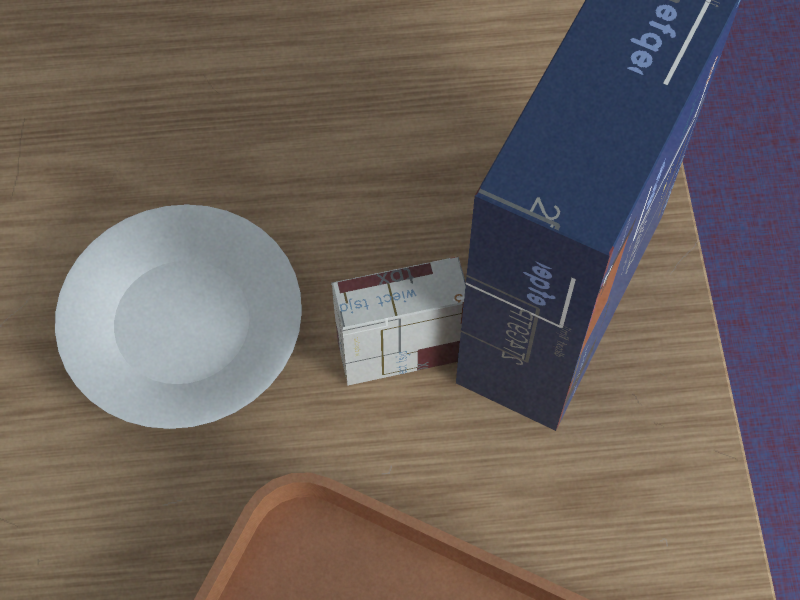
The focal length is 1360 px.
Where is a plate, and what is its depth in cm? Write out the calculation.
Location: (178, 316)
Edges: (55, 317), (300, 317)
Apparent span = 300 - 55 = 245 px
True span ~ 14.0 cm
Distance from the camera = focal length * true span / apparent span = 1360 * 14.0 / 245 = 77.7 cm
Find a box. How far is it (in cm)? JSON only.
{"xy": [581, 195], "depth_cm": 58.1}
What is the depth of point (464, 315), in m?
0.693
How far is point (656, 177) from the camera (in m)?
0.626
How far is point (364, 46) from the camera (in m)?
0.879
